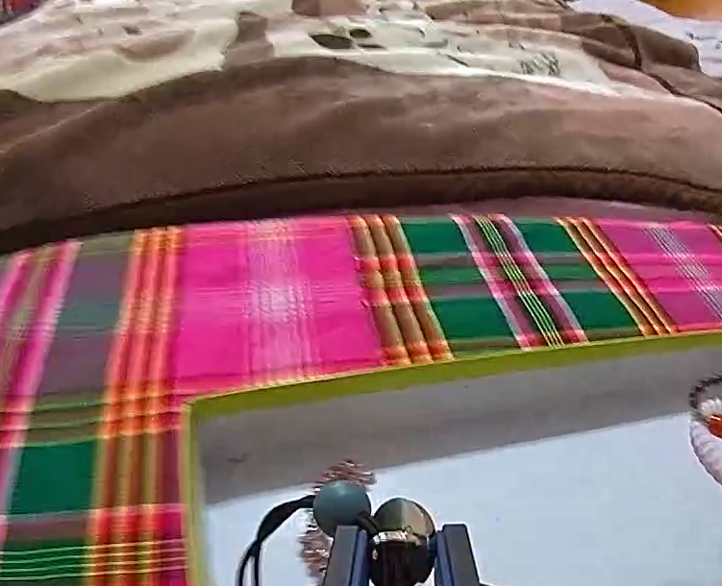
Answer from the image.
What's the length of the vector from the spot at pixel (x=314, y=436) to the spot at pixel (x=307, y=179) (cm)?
44.5 cm

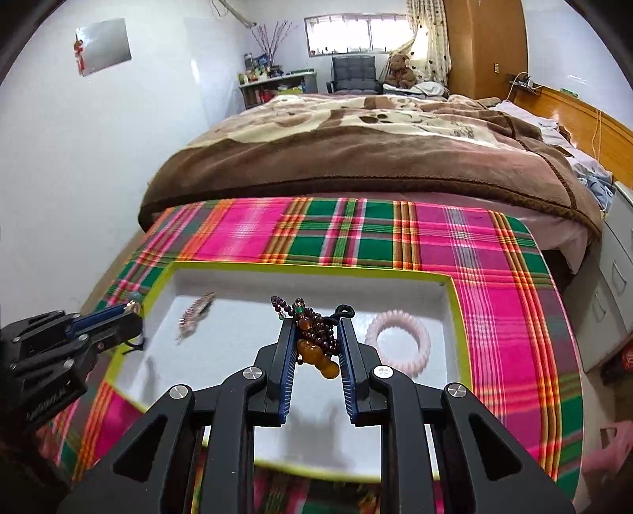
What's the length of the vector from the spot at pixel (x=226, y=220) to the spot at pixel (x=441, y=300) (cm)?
29.6 cm

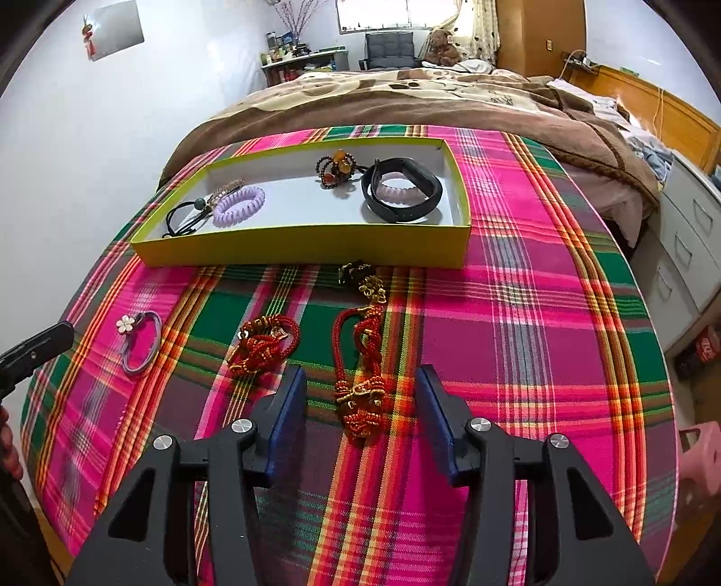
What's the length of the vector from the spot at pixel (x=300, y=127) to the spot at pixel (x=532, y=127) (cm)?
63.3 cm

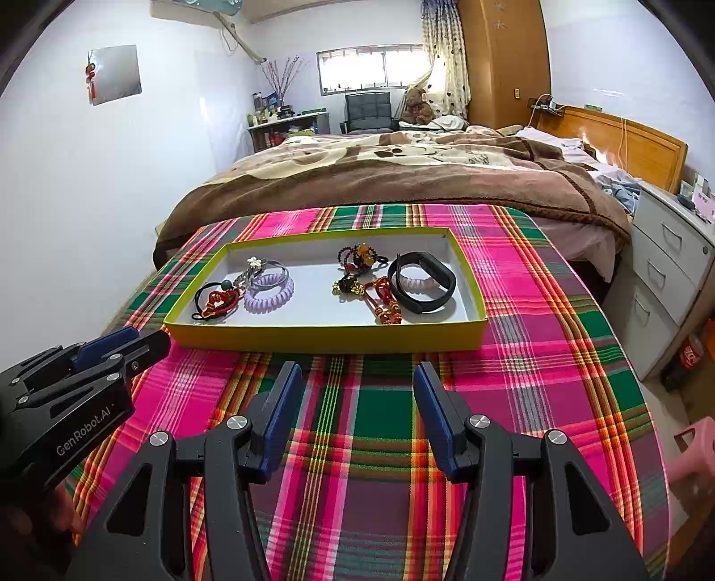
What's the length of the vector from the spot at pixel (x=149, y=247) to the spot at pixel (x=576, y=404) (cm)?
184.8 cm

